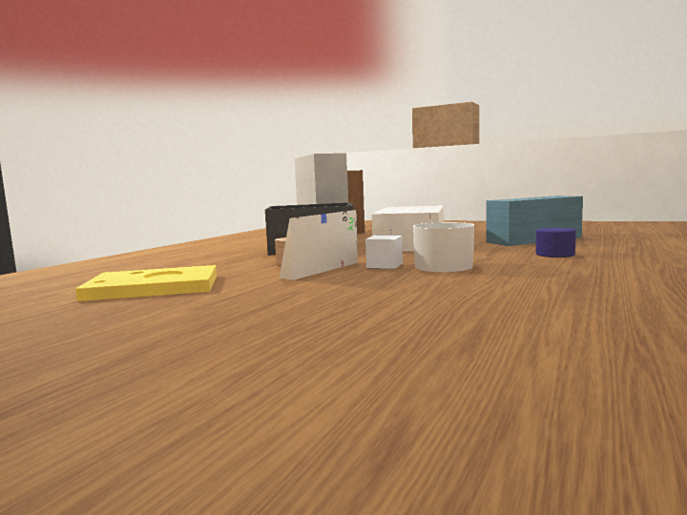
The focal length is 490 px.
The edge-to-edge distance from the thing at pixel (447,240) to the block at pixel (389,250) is 1.7 cm.
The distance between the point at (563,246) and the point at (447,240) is 16.1 cm.
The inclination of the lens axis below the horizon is 9 degrees.
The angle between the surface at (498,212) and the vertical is 0 degrees.
